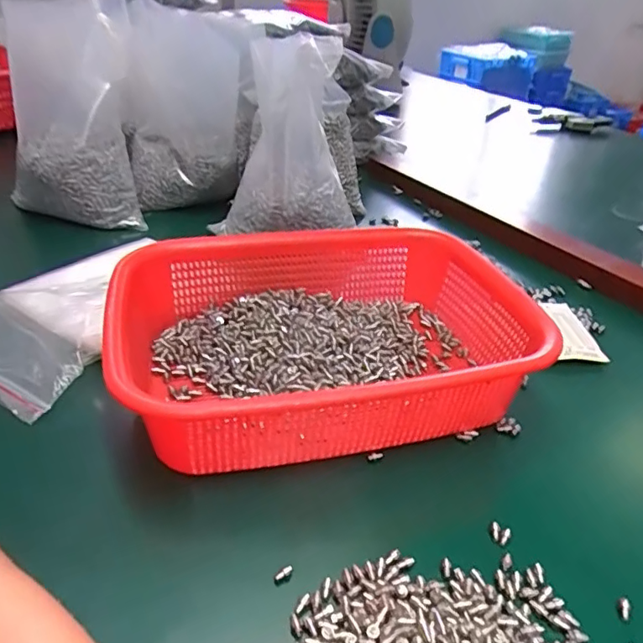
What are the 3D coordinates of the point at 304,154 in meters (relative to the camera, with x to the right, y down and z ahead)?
(-0.017, -0.166, 0.534)

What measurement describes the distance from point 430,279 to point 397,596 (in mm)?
279

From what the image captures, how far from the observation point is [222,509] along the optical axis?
333mm

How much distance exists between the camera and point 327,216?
1.777 ft

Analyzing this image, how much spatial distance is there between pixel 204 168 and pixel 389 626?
20.64 inches

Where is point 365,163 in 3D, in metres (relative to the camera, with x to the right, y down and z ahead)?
(0.068, -0.243, 0.819)

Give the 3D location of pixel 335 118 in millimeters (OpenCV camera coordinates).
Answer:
(16, -236, 621)

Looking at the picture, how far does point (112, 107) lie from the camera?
67.4 centimetres

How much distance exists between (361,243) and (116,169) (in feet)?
1.049

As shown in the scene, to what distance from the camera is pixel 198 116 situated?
0.978 m

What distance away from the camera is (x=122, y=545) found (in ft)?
1.072

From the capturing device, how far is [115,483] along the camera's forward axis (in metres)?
0.340

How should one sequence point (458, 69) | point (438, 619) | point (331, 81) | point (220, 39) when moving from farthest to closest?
point (458, 69), point (220, 39), point (331, 81), point (438, 619)

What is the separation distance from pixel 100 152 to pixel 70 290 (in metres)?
0.221

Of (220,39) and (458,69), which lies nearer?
(220,39)

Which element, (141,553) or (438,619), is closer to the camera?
(438,619)

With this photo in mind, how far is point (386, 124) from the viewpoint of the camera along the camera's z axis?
2.792 ft

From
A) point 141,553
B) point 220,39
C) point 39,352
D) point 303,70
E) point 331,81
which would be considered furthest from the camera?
point 220,39

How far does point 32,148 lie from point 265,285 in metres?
0.323

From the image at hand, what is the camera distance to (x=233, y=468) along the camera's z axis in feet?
1.040

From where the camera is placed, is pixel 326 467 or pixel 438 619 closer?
pixel 438 619

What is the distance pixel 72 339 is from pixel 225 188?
1.063 ft

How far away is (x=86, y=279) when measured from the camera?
0.491 meters
